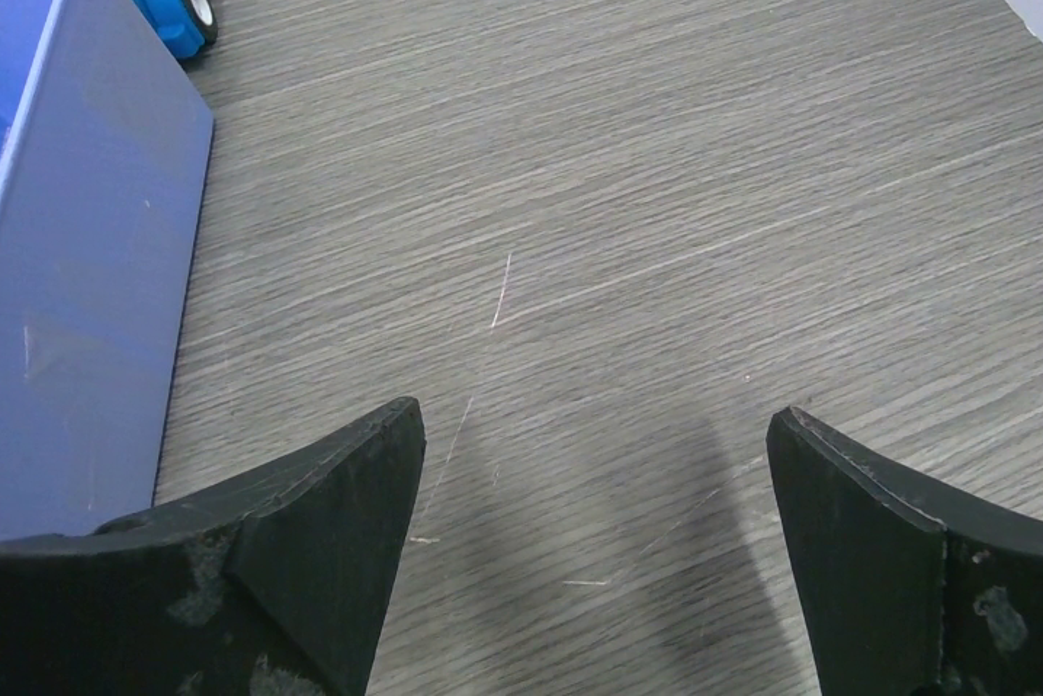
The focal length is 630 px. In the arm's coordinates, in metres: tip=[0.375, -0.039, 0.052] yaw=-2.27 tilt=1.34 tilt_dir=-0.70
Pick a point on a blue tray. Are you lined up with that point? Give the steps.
Blue tray: pixel (89, 260)
Spot straight below the gripper: (600, 466)
Error right in the picture ≈ -0.131 m
Error up in the picture ≈ 0.040 m
Picture right, in the arm's axes = (cos(yaw), sin(yaw)) = (cos(-2.27), sin(-2.27)) = (-0.644, -0.765)
Picture up, in the arm's axes = (-sin(yaw), cos(yaw)) = (0.765, -0.644)
Move = error right × picture right + error up × picture up = -0.131 × (-0.644, -0.765) + 0.040 × (0.765, -0.644) = (0.115, 0.074) m
Goal = tip + move = (0.375, -0.039) + (0.115, 0.074) = (0.490, 0.035) m
Length of the move = √(0.115² + 0.074²) = 0.137 m
Lined up (within 0.02 m)? 0.137 ≥ 0.02, so no
